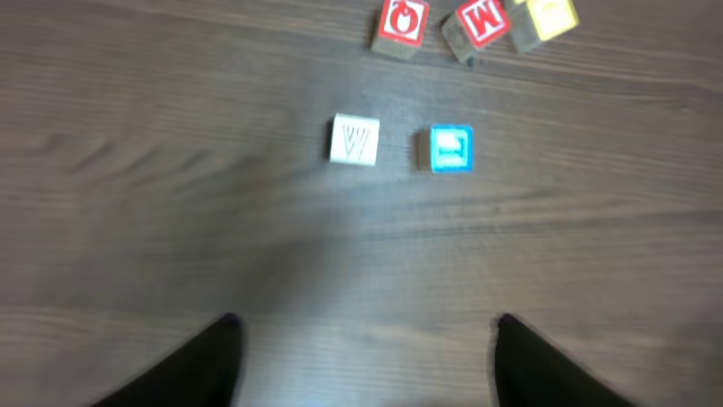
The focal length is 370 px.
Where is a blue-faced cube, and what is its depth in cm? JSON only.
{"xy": [447, 143], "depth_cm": 24.9}
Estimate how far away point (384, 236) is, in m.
0.280
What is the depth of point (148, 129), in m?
0.250
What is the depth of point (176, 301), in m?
0.263
